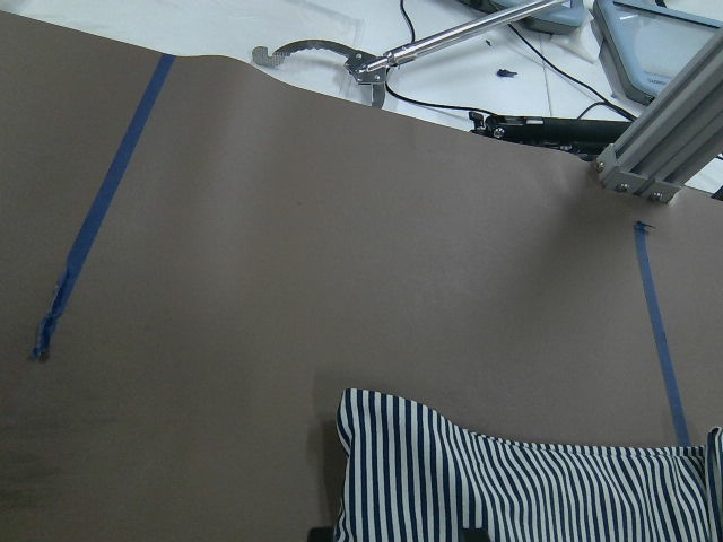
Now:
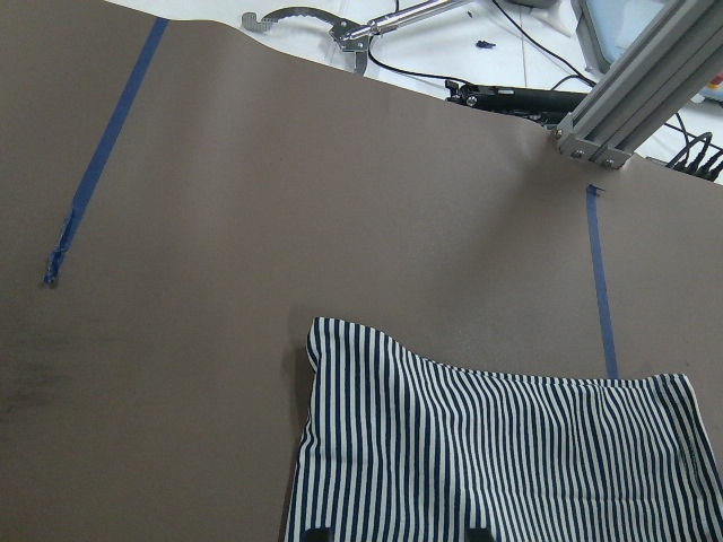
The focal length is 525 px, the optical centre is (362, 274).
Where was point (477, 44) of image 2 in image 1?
[497, 73]
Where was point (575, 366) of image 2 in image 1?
[640, 430]
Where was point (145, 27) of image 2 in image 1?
[149, 65]
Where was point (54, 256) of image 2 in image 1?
[45, 324]
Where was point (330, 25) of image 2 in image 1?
[345, 57]
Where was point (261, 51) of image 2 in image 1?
[275, 87]
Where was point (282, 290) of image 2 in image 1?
[305, 354]
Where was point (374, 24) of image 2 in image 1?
[391, 55]
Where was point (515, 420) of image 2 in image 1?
[582, 504]
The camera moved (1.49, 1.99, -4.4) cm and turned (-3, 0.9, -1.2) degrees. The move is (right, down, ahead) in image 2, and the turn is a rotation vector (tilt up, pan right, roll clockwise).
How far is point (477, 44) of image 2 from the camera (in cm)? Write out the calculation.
Match in image 1: (497, 73)
Lens distortion: small
With the camera's turn undone = (497, 73) rotated by (3, -0.9, 1.2) degrees = (496, 45)
Shift in x = 496 - 477 = 19 px
Pixels from centre = 496 - 362 = 134 px
Depth = (focal length * move right - pixels from centre * move ahead) / shift = (525 * 1.49 - 134 * (-4.4)) / 19 = (782.25 - (-589.6)) / 19 = 1371.85 / 19 = 72.2 cm
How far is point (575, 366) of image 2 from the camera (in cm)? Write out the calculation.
Match in image 1: (640, 430)
Lens distortion: small
With the camera's turn undone = (640, 430) rotated by (3, -0.9, 1.2) degrees = (623, 405)
Shift in x = 623 - 575 = 48 px
Pixels from centre = 623 - 362 = 261 px
Depth = (focal length * move right - pixels from centre * move ahead) / shift = (525 * 1.49 - 261 * (-4.4)) / 48 = (782.25 - (-1148.4)) / 48 = 1930.65 / 48 = 40.2 cm
